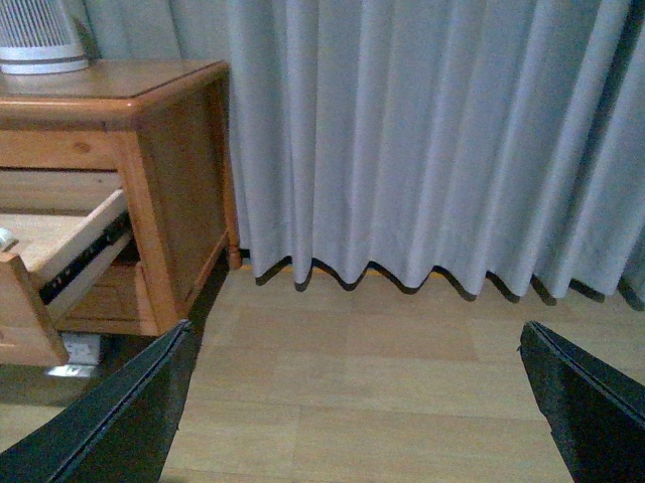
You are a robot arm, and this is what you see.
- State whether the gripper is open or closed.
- The gripper is open.
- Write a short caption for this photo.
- Wooden furniture beside a long pale curtain
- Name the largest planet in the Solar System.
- Jupiter is the largest planet in the Solar System.
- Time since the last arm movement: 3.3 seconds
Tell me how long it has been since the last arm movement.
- 3.3 seconds
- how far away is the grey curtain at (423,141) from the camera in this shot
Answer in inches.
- 31.5 inches from the camera.
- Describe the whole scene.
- A piece of brown wooden furniture with an open drawer stands on the left, with a pale cylindrical object on top. A long grey-blue curtain hangs behind it above a light wood-look floor. Two dark gripper fingers reach in from the lower corners.
